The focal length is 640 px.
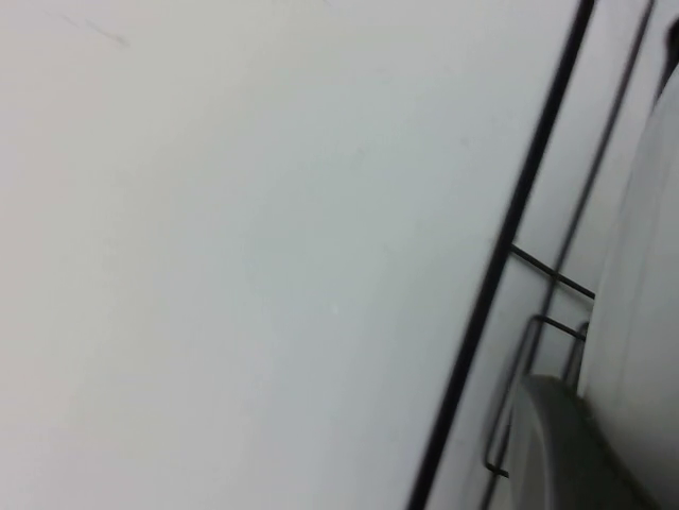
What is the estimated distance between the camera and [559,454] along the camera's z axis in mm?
84

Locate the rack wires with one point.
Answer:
[508, 227]

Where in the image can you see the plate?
(647,267)
